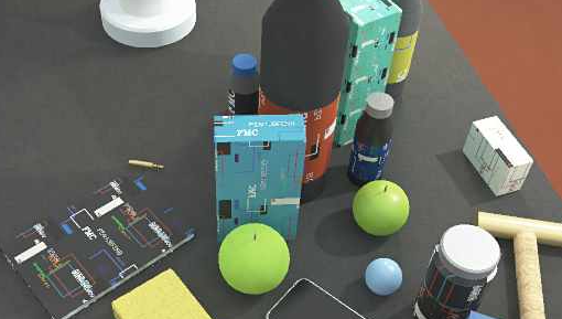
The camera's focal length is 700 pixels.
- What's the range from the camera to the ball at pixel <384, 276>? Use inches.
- 28.9 inches
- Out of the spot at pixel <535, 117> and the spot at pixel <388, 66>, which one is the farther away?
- the spot at pixel <535, 117>
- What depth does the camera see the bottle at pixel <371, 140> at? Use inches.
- 31.6 inches
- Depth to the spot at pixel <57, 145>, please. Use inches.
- 34.9 inches
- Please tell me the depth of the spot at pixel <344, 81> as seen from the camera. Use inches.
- 32.9 inches
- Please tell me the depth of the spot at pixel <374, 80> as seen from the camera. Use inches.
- 33.5 inches
